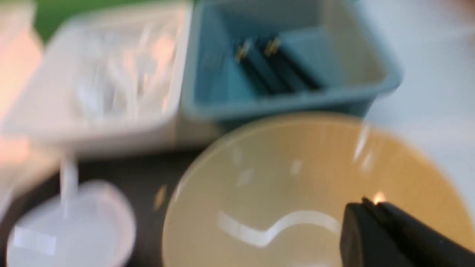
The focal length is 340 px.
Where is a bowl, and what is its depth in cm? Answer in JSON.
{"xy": [297, 193], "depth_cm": 33.7}
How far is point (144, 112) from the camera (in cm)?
45.1
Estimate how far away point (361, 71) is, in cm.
40.0
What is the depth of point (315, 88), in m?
0.448
